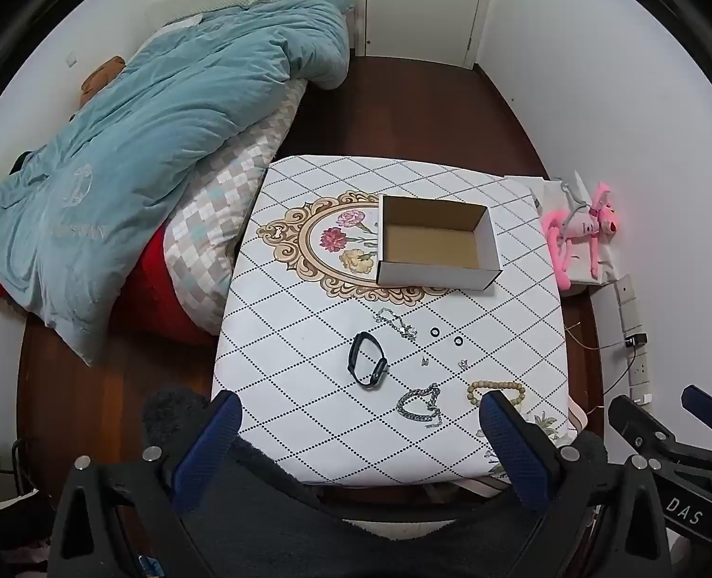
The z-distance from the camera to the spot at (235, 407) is 10 centimeters.
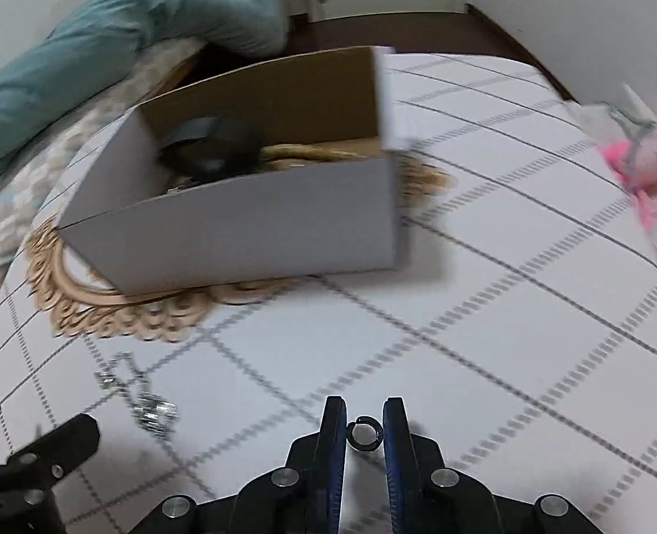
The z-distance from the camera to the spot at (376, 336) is 16 centimeters.
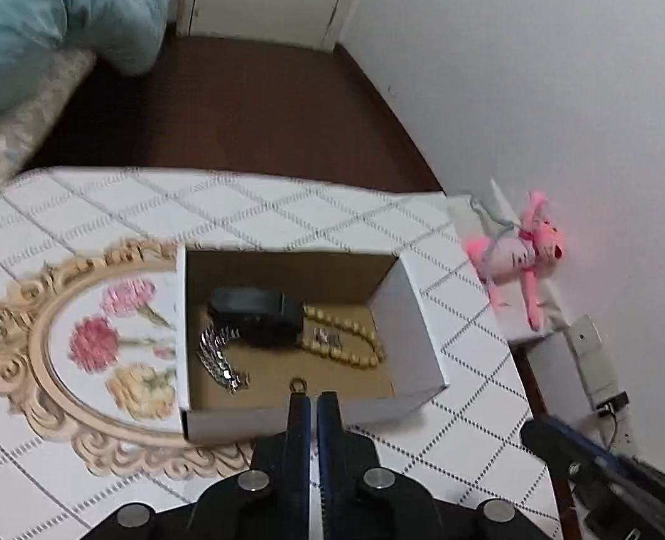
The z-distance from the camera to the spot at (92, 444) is 21 centimeters.
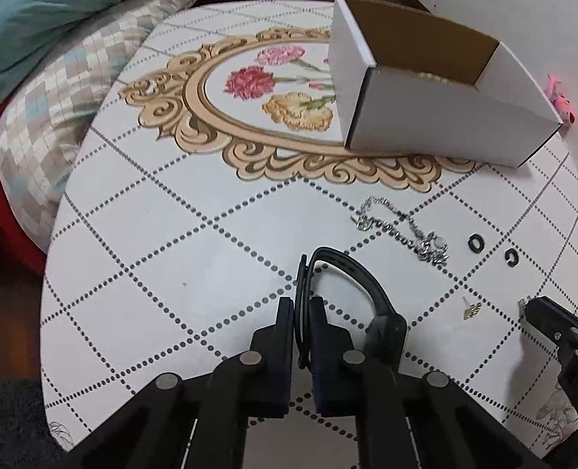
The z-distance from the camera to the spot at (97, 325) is 14 centimeters.
